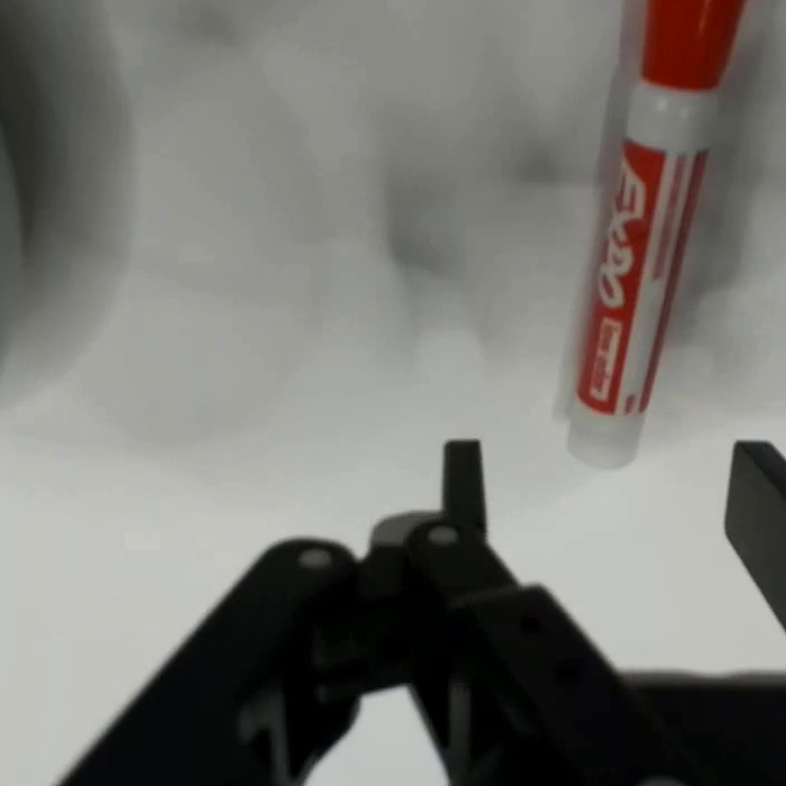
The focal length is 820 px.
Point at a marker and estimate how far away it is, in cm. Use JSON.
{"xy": [655, 180], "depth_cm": 16.2}
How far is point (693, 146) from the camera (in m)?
0.16
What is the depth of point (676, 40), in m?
0.15
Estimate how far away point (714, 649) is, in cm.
26.2
